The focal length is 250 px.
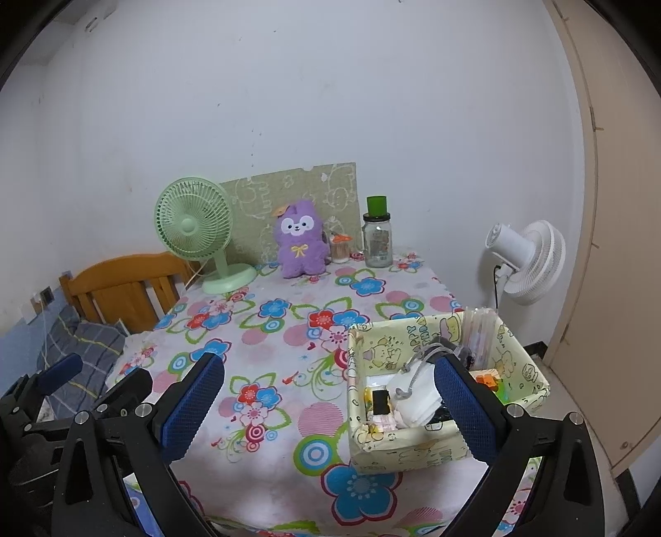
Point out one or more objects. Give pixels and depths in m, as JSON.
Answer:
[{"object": "flowered table", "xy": [281, 331], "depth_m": 0.470}, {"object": "purple plush toy", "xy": [299, 242], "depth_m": 0.660}, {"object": "pale yellow fabric box", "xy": [441, 448], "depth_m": 0.172}, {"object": "green desk fan", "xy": [198, 234], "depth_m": 0.538}, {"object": "toothpick holder", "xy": [340, 250], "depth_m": 0.716}]

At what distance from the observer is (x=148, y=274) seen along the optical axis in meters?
0.78

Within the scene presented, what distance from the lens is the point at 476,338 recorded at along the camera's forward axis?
10.77 inches

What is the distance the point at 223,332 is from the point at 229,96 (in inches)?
26.65

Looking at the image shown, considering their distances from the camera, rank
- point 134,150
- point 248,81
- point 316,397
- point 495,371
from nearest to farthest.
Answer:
point 495,371 < point 316,397 < point 248,81 < point 134,150

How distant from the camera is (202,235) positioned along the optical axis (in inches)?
21.34

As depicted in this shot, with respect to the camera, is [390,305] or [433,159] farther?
[433,159]

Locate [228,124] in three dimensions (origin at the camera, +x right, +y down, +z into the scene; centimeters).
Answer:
(-30.1, -47.6, 61.4)

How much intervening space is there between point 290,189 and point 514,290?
758 millimetres

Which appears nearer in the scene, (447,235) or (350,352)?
(350,352)

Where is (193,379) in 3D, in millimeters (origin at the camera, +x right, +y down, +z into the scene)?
(-52, 37, 83)

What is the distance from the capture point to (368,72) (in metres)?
0.55

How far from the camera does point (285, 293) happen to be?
0.61m

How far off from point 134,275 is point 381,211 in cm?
91.3

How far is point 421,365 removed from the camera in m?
0.26

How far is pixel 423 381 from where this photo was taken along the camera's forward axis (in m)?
0.24

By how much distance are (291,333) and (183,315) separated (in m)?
0.31

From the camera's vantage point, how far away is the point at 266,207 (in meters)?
0.74
